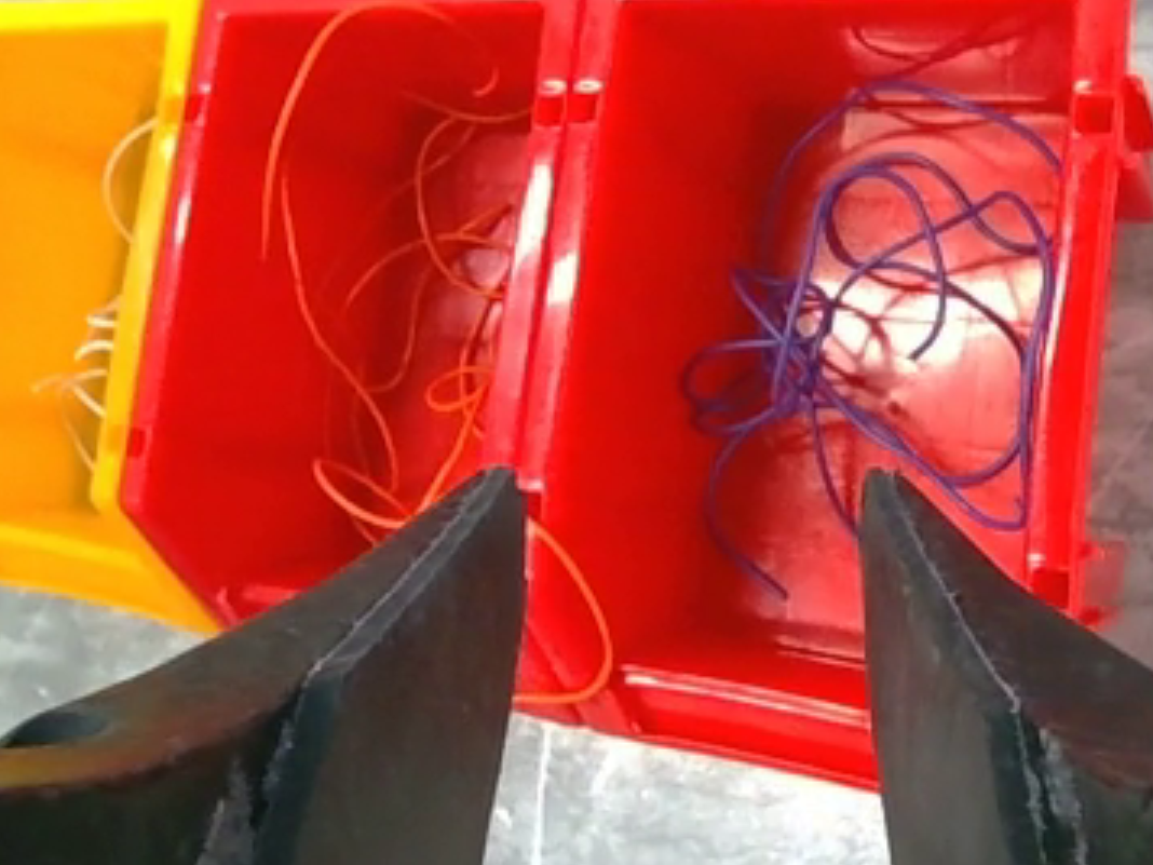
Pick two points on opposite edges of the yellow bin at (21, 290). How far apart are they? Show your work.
Physical span ≈ 17.9 cm
Edge pixels: (16, 1), (28, 584)
Apparent span = √((28 − 16)² + (584 − 1)²) = 583 px
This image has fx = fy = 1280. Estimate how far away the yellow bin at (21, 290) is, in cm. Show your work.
Distance from the camera = focal length × physical span / apparent span = 1280 × 17.9 / 583 = 39.3 cm
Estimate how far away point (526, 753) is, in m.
0.360
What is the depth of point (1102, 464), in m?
0.306
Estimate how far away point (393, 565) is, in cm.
11.1
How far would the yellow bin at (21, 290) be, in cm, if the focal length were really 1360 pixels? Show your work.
Distance from the camera = focal length × physical span / apparent span = 1360 × 17.9 / 583 = 41.8 cm
